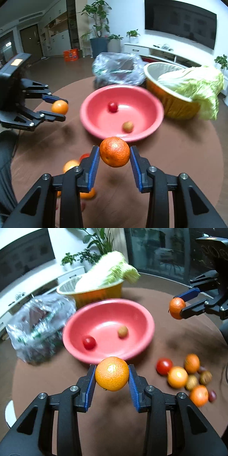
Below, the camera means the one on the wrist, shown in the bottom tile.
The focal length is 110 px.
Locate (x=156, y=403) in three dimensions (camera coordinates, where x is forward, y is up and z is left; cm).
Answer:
(6.1, -4.2, -2.9)

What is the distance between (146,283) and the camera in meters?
1.678

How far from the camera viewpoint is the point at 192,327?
261 mm

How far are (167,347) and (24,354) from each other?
0.373 m

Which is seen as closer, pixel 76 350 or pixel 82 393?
pixel 82 393

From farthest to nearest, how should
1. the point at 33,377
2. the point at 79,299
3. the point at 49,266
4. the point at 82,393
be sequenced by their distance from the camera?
the point at 49,266
the point at 79,299
the point at 33,377
the point at 82,393

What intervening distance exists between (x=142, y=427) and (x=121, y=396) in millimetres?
71

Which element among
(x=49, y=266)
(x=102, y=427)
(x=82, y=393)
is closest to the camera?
(x=82, y=393)

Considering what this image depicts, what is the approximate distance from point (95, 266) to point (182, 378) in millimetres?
388

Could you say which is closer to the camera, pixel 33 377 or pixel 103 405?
pixel 103 405

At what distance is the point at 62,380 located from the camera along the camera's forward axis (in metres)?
0.208

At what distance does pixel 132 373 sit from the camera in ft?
0.332

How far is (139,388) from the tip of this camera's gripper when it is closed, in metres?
0.057

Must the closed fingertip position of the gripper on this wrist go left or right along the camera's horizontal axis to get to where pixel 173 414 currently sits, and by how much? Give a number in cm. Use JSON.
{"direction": "right", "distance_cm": 4.9}

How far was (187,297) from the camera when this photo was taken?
0.151m

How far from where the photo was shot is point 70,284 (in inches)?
15.12

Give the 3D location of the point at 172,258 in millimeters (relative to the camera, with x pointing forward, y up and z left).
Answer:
(1504, 1722, -1238)

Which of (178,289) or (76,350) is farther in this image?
(178,289)

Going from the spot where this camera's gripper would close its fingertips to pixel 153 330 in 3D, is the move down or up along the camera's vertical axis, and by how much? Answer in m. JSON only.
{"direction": "up", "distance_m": 0.055}

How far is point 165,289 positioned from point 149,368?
168.0 centimetres

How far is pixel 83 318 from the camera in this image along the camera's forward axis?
27.2cm

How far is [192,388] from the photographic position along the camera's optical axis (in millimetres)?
147

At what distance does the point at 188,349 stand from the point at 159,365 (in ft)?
0.336

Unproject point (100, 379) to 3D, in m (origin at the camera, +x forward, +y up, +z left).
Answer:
(0.100, -0.036, 0.013)

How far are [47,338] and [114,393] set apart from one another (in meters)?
0.189

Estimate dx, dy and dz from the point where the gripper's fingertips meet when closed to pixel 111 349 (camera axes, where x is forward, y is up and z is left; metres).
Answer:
(0.118, 0.017, 0.004)

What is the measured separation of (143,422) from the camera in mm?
139
